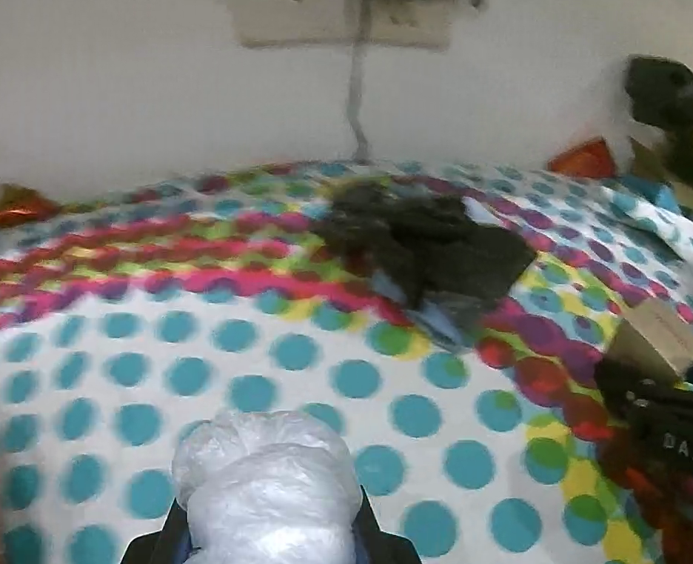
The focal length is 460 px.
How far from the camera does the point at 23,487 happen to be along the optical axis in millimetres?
153

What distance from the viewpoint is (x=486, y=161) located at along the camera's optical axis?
435mm

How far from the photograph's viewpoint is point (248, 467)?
88mm

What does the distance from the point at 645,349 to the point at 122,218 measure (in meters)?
0.366

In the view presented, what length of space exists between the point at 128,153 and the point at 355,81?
0.202 m

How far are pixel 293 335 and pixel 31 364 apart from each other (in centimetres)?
15.3

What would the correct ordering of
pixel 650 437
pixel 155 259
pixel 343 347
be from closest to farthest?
pixel 650 437 → pixel 343 347 → pixel 155 259

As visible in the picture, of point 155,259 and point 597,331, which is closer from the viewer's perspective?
point 597,331

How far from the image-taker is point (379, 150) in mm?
411

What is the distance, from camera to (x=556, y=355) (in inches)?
9.42

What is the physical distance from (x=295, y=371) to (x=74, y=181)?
29.5 centimetres

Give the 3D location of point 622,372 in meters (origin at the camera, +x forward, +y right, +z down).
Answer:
(0.203, 0.144, 0.037)

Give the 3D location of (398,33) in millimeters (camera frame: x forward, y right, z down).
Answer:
(340, 50, -209)

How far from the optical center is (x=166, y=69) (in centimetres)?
32.3

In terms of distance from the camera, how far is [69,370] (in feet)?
0.687

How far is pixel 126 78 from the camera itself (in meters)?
0.318

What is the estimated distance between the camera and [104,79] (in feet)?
1.027

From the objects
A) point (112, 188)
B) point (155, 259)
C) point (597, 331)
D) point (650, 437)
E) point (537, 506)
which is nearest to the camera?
point (650, 437)

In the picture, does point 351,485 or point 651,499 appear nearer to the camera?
point 351,485

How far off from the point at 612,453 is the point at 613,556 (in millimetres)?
55

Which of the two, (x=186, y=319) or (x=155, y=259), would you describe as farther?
(x=155, y=259)

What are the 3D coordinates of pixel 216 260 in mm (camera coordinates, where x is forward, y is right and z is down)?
(289, -83, -15)

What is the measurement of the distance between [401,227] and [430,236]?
0.017m
